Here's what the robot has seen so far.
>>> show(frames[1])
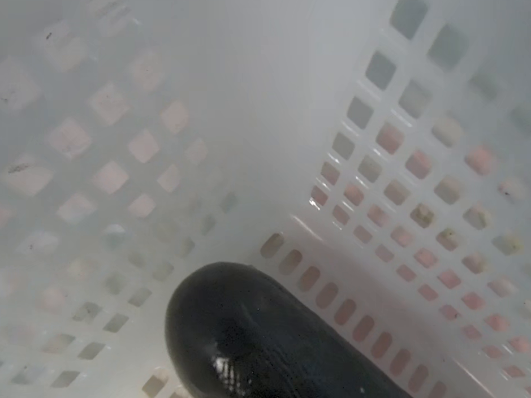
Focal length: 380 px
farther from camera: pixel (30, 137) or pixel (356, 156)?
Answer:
Pixel (356, 156) is the more distant one.
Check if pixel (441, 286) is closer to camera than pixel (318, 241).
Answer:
yes
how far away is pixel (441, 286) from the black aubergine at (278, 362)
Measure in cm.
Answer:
The distance is about 6.1 cm.
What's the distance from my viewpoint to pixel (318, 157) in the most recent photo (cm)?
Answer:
The camera is 12.9 cm from pixel (318, 157) in the most recent photo.
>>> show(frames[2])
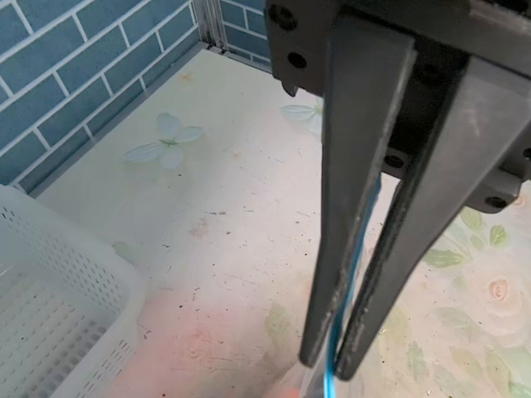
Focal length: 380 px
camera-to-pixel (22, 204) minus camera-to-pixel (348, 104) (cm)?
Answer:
The gap is 34.2 cm.
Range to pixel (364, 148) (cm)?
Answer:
It's about 8.7 cm away.
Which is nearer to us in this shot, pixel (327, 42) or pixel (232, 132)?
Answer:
Pixel (327, 42), by the look of it.
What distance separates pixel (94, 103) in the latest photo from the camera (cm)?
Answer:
About 66.5 cm.
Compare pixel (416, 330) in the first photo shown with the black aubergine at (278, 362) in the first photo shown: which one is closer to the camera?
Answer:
Pretty sure it's the black aubergine at (278, 362) in the first photo shown.
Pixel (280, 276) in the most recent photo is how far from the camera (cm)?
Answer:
About 46.9 cm.
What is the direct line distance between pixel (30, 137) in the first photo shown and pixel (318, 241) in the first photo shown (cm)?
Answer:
About 9.6 cm.
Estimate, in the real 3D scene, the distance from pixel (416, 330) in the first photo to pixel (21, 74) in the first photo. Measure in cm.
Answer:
13.8 cm or so.
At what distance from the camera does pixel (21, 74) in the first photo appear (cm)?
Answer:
Estimated at 8.5 cm.
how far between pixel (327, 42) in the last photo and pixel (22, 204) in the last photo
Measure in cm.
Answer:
approx 41.4 cm
